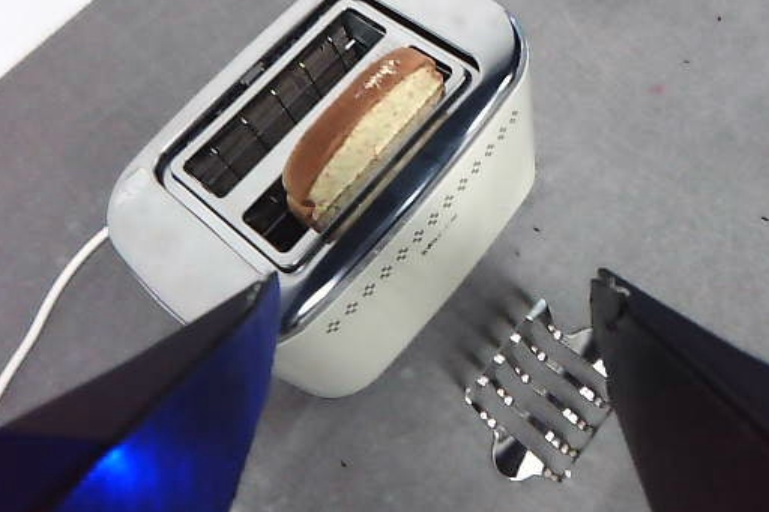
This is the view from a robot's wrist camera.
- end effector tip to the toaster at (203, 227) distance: 10 inches
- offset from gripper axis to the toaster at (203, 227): left: 5 inches, then down: 4 inches
